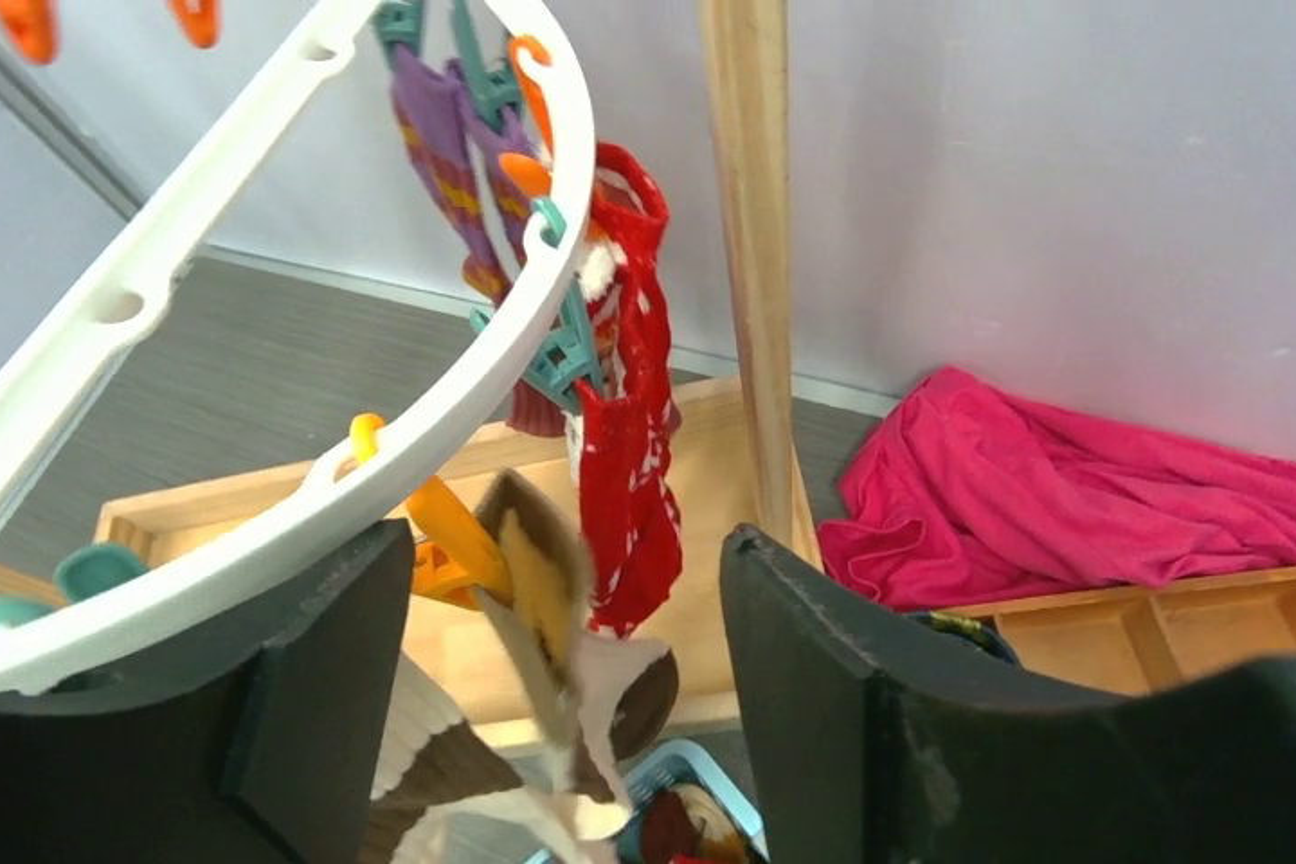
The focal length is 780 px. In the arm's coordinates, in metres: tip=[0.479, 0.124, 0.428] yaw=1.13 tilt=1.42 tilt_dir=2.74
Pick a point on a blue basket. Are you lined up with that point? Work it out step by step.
Blue basket: at (677, 764)
Going straight down, the gripper lands at: (701, 778)
Offset right in the picture ≈ -0.014 m
Offset up in the picture ≈ 0.010 m
Picture right, in the arm's axes = (cos(yaw), sin(yaw)) = (cos(1.13), sin(1.13)) = (0.427, 0.904)
Picture up, in the arm's axes = (-sin(yaw), cos(yaw)) = (-0.904, 0.427)
Move = offset right · picture right + offset up · picture up = -0.014 · (0.427, 0.904) + 0.010 · (-0.904, 0.427) = (-0.015, -0.008) m
Goal = tip + move = (0.479, 0.124) + (-0.015, -0.008) = (0.464, 0.116) m
Length of the move = √((-0.015)² + (-0.008)²) = 0.017 m
Lined up (within 0.02 m)? 0.017 < 0.02, so yes
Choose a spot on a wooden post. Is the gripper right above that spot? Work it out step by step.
Wooden post: at (746, 157)
Going straight down, the gripper lands at: (701, 778)
Offset right in the picture ≈ 0.048 m
Offset up in the picture ≈ 0.117 m
Picture right, in the arm's axes = (cos(yaw), sin(yaw)) = (cos(1.13), sin(1.13)) = (0.427, 0.904)
Picture up, in the arm's axes = (-sin(yaw), cos(yaw)) = (-0.904, 0.427)
Move = offset right · picture right + offset up · picture up = 0.048 · (0.427, 0.904) + 0.117 · (-0.904, 0.427) = (-0.085, 0.093) m
Goal = tip + move = (0.479, 0.124) + (-0.085, 0.093) = (0.394, 0.217) m
Length of the move = √((-0.085)² + 0.093²) = 0.126 m
Lined up (within 0.02 m)? 0.126 ≥ 0.02, so no
